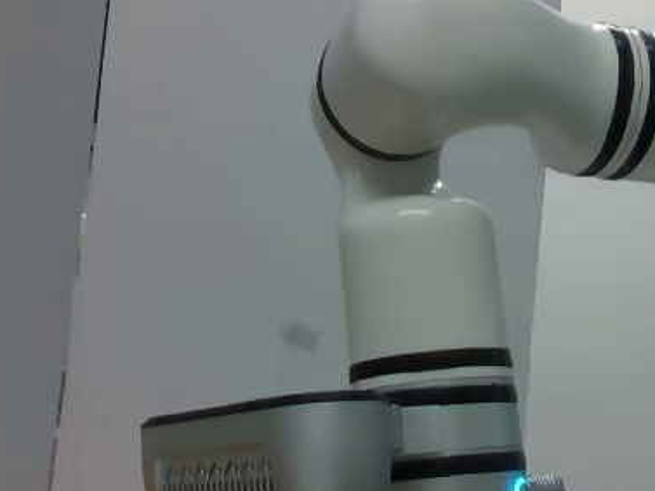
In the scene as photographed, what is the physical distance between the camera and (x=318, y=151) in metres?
0.925

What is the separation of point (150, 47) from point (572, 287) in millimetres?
1649

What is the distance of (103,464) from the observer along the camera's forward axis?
2.939ft

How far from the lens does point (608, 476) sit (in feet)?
7.841

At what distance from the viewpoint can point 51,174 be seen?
2.843 ft

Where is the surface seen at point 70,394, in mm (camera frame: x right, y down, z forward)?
(-220, 128, 903)

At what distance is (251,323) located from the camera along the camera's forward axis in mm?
909

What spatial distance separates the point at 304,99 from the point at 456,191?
0.155 m

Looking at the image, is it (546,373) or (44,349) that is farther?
(546,373)

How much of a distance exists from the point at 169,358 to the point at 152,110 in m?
0.218

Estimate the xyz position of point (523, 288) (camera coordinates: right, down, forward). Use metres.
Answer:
(0.169, 0.038, 0.913)

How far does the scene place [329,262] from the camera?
3.001 ft

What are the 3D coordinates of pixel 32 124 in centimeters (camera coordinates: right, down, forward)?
(-23.1, -9.5, 83.5)

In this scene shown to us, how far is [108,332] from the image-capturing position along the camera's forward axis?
2.982 feet

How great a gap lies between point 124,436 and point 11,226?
20.8cm

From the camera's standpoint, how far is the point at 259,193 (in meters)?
0.922

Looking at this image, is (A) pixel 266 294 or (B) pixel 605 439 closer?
(A) pixel 266 294

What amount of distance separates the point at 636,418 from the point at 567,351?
8.47 inches

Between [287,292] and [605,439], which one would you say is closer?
[287,292]

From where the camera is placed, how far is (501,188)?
0.925 meters

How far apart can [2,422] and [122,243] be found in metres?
0.186
